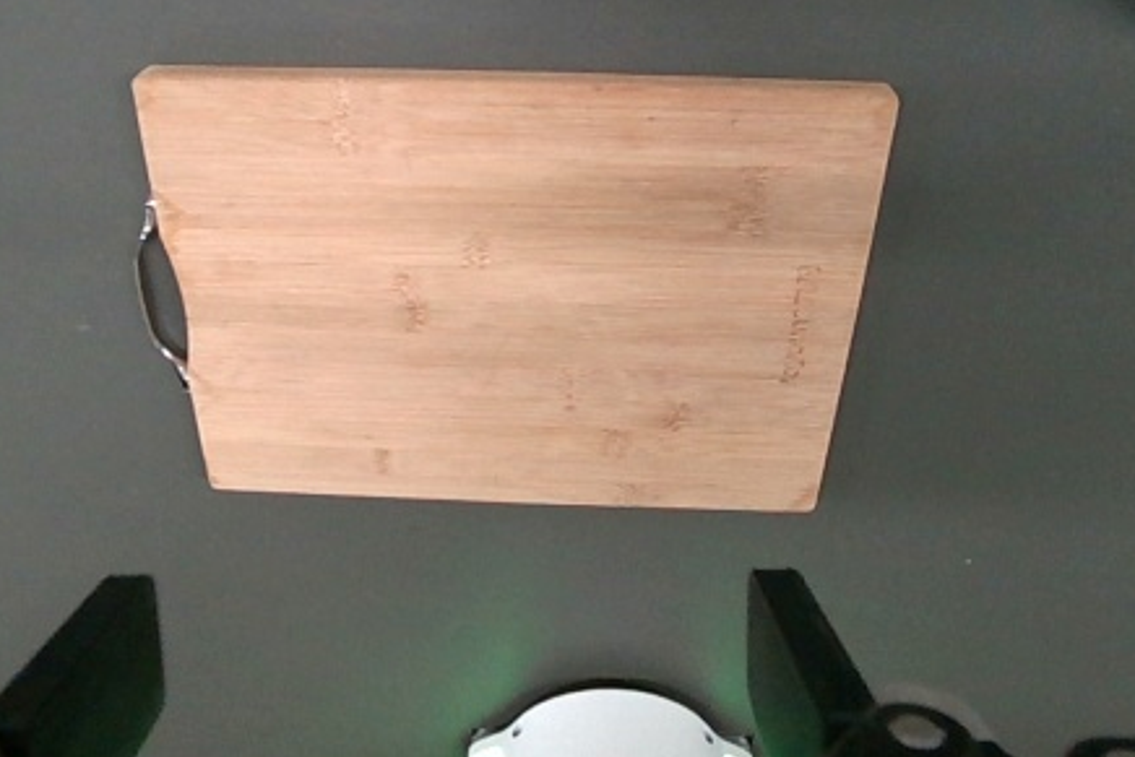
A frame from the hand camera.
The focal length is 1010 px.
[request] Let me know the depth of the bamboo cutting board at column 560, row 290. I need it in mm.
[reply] 479
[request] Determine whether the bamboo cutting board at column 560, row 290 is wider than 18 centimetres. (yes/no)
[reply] yes
